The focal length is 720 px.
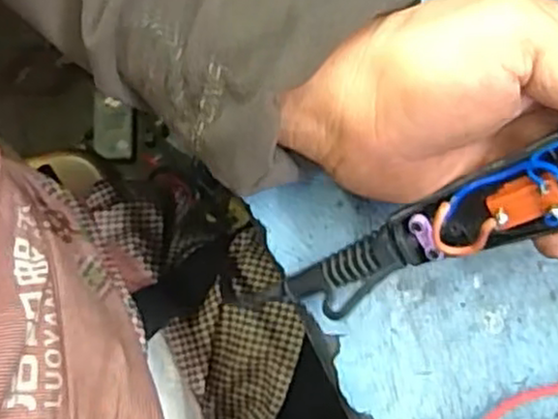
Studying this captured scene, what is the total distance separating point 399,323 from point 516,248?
0.067m

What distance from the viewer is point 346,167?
0.277m

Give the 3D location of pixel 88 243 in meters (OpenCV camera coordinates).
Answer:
(-0.105, 0.017, 0.406)

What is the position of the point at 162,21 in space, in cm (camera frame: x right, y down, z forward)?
(-4.4, -7.3, 26.8)

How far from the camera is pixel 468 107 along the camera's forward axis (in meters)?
0.242

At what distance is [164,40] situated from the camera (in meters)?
0.271

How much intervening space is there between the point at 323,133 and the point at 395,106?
3.2cm

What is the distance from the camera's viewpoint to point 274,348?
1.737ft

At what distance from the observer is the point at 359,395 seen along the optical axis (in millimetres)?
333

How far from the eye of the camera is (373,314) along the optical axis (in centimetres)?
33.9

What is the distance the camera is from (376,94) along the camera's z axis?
0.251 meters

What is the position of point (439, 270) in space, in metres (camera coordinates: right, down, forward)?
(0.076, 0.027, 0.342)

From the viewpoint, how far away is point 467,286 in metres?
0.341

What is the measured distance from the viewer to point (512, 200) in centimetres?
27.4
